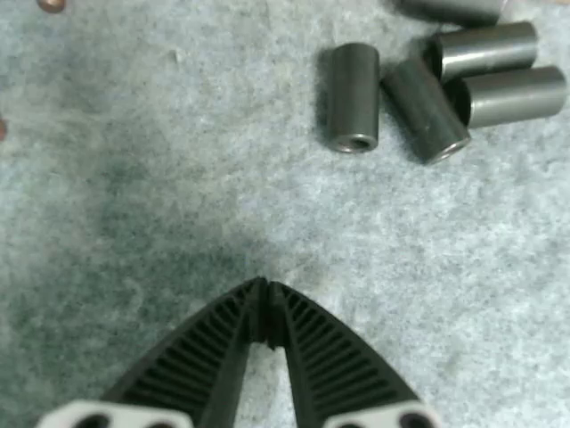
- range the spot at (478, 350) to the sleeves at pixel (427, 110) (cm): 8
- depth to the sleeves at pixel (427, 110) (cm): 13
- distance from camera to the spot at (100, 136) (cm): 14
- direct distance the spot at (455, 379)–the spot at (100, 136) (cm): 14
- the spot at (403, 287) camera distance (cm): 13
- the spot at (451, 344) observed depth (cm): 13
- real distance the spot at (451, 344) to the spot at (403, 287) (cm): 2
